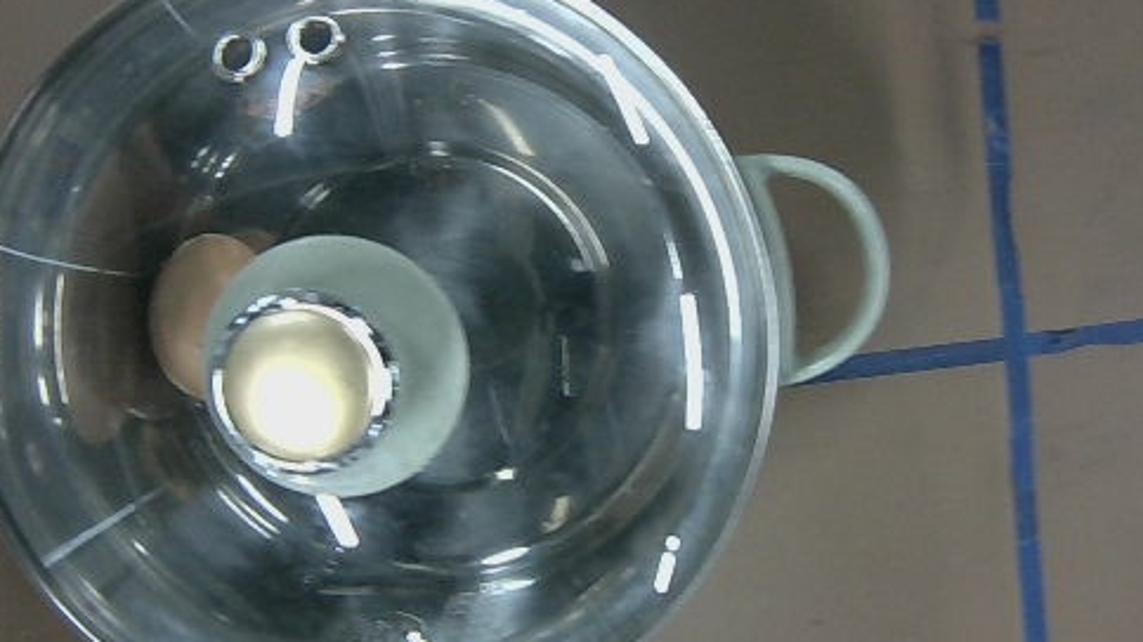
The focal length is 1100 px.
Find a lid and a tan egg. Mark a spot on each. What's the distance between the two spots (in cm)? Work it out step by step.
Lid: at (409, 95), depth: about 39.0 cm
Tan egg: at (204, 265), depth: about 38.0 cm
Difference in the image plane: about 9.2 cm
Depth difference = 39.0 - 38.0 = 1.0 cm
Straight-line distance = sqrt(difference in the image plane^2 + depth difference^2) = sqrt(9.2^2 + 1.0^2) = 9.3 cm
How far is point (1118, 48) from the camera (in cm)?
44.5
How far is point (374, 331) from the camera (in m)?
0.267
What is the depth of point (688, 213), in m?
0.331
